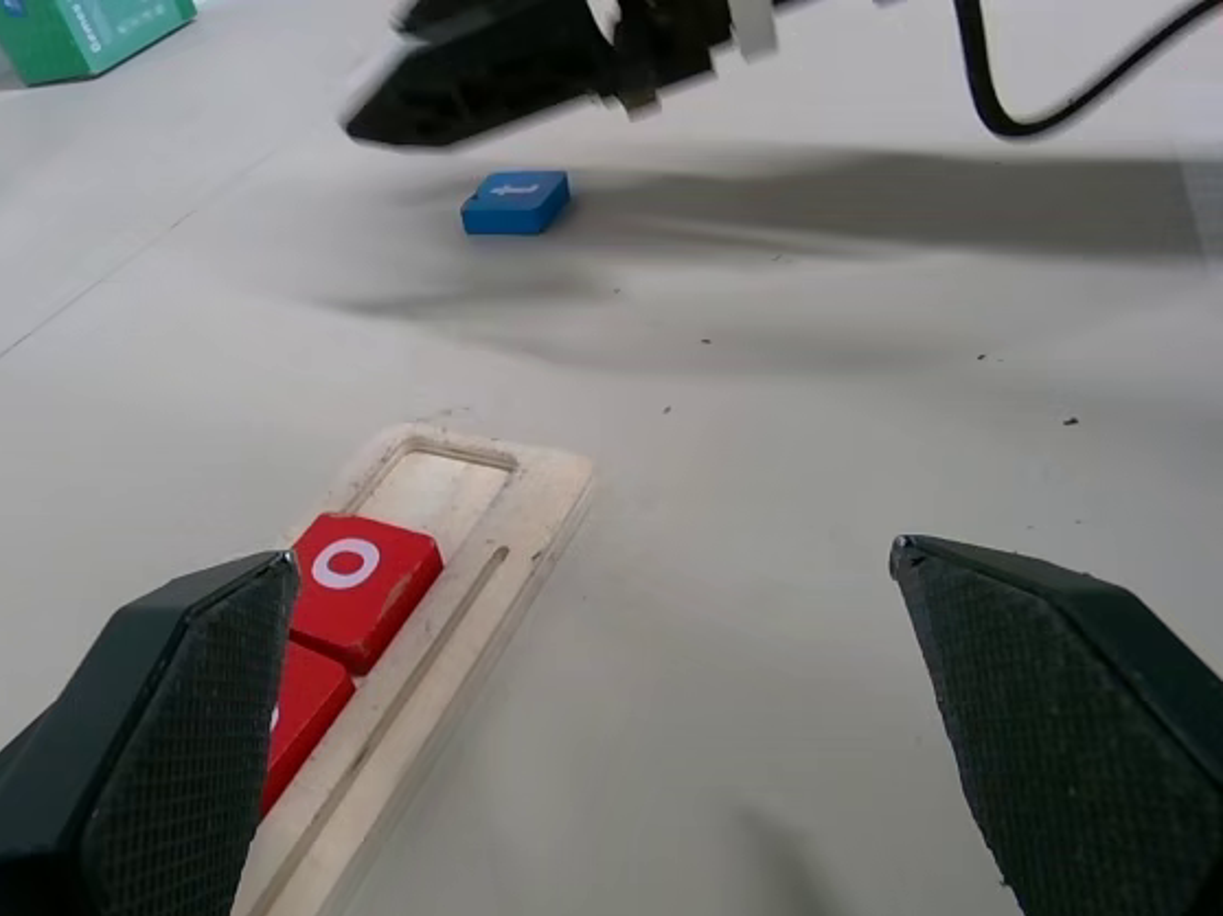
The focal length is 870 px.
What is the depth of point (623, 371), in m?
0.22
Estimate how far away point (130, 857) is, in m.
0.06
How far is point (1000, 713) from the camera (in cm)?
8.2
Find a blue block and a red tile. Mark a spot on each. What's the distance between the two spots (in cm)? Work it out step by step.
Blue block: pixel (513, 202), depth ≈ 28.1 cm
Red tile: pixel (369, 570), depth ≈ 17.1 cm
Gap across the image ≈ 11.8 cm
Depth gap = 28.1 - 17.1 = 11.0 cm
Straight-line distance = sqrt(gap across the image^2 + depth gap^2) = sqrt(11.8^2 + 11.0^2) = 16.1 cm
